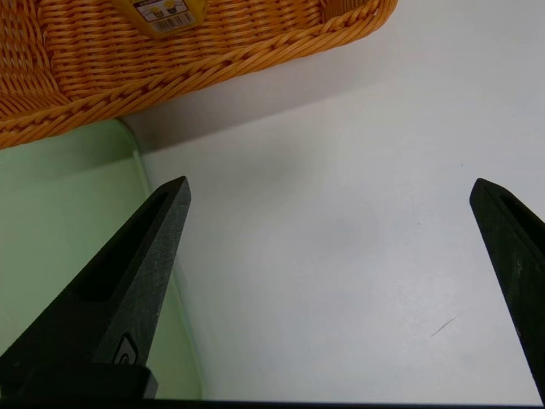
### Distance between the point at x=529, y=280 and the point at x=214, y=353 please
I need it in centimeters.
27.3

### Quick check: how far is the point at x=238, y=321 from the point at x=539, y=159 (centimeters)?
28.1

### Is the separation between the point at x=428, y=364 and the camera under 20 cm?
No

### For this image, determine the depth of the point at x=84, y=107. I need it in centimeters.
23.1

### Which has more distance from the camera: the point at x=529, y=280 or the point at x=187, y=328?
point at x=187, y=328

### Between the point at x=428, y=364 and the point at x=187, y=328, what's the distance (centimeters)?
20.1

